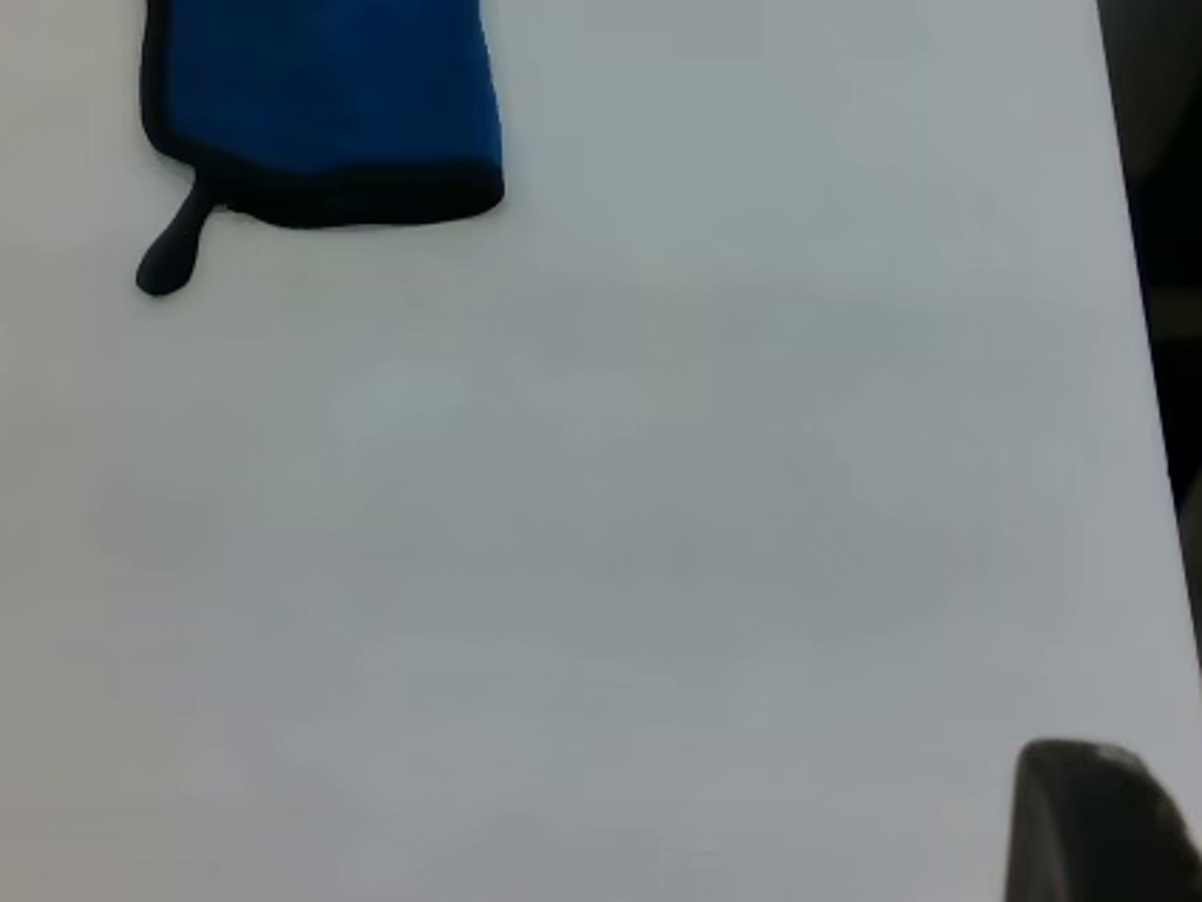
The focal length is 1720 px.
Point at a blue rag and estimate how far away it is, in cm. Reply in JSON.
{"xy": [316, 63], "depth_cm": 56.8}
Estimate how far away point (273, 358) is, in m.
0.522
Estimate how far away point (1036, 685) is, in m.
0.487
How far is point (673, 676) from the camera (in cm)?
48.2
